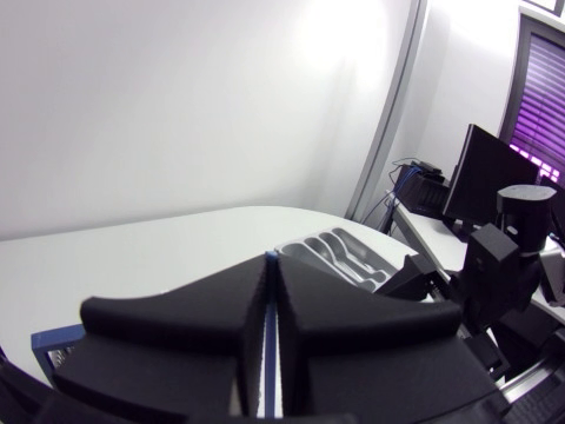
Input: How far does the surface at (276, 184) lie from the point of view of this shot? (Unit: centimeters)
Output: 98.8 centimeters.
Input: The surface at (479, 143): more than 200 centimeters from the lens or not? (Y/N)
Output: N.
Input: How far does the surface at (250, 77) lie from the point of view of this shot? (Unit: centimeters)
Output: 67.9 centimeters.
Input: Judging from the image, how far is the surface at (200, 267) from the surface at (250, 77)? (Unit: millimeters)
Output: 526 millimeters.
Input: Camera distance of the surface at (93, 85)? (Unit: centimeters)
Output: 41.3 centimeters.
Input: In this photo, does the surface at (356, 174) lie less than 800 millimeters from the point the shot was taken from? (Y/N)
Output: N.
